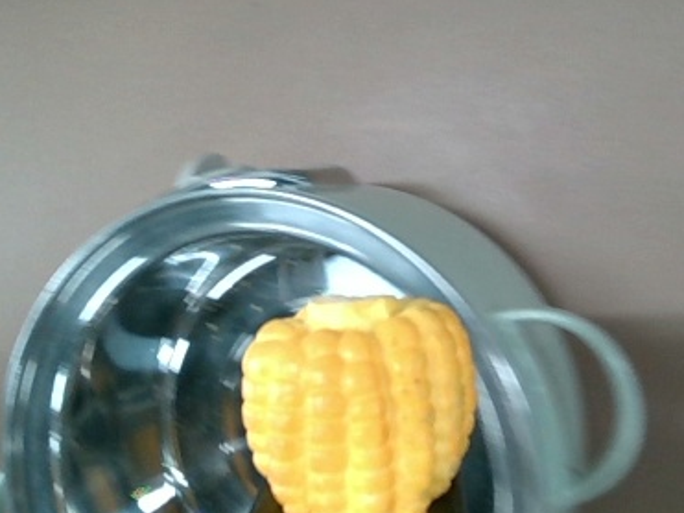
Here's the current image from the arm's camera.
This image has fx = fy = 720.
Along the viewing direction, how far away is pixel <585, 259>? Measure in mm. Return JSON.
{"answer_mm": 357}

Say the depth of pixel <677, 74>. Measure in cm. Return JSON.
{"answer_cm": 33.5}

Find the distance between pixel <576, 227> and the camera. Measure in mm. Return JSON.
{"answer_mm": 358}

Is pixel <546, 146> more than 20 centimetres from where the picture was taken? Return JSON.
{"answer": true}

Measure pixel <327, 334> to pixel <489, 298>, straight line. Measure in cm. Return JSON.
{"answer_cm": 14.9}

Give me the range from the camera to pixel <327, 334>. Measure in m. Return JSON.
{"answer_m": 0.135}

